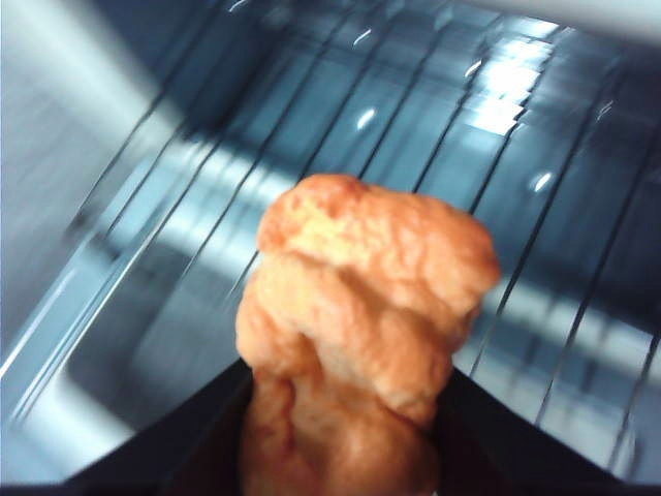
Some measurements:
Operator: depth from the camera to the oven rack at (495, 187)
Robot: Approximately 243 millimetres
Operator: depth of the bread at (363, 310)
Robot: Approximately 86 millimetres
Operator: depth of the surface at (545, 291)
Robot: Approximately 223 millimetres
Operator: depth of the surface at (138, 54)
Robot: Approximately 226 millimetres
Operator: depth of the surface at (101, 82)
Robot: Approximately 229 millimetres
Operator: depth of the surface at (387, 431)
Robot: Approximately 83 millimetres
